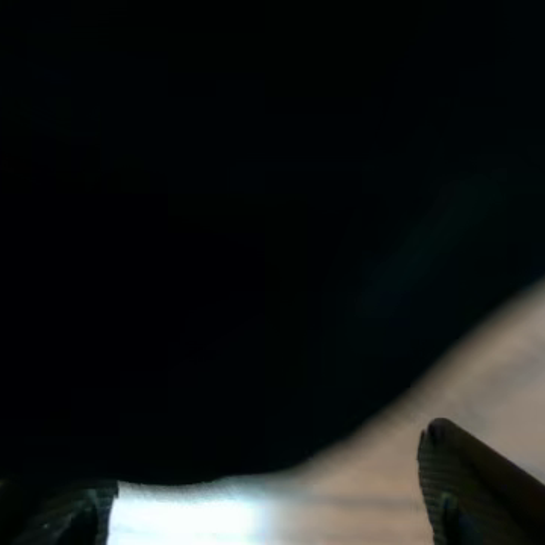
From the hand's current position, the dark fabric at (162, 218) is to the left.
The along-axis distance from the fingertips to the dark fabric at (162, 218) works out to 0.02 m.
